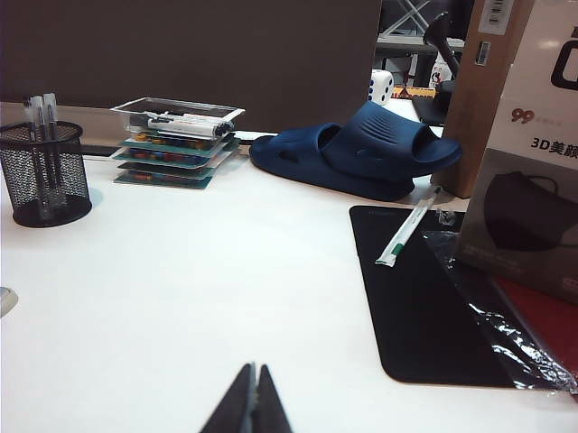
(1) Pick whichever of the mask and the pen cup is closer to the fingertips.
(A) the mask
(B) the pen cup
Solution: A
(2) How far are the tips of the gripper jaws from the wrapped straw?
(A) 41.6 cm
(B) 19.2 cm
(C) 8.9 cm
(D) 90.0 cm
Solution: A
